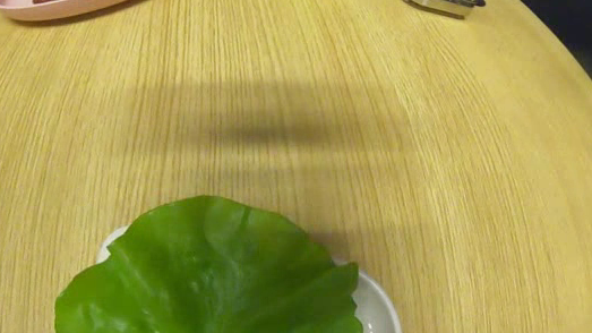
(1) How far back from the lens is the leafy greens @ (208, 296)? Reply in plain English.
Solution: I'd say 12.7 centimeters.
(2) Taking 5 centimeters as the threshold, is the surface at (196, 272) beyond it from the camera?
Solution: yep
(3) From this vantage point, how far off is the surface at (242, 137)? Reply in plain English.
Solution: It's 20.2 centimeters away.
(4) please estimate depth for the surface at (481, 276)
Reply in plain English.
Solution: 17.7 centimeters, roughly.
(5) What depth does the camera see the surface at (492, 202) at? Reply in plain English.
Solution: 20.4 centimeters or so.
